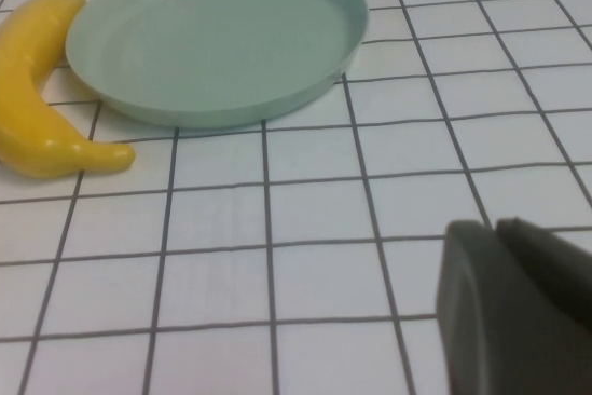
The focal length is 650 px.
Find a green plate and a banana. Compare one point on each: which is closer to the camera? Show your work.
Green plate: at (216, 28), depth ~ 44.2 cm
Banana: at (15, 104), depth ~ 34.7 cm
Compare the depths: 34.7 < 44.2
Answer: banana
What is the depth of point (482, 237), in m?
0.106
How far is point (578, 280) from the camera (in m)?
0.093
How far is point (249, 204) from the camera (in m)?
0.319
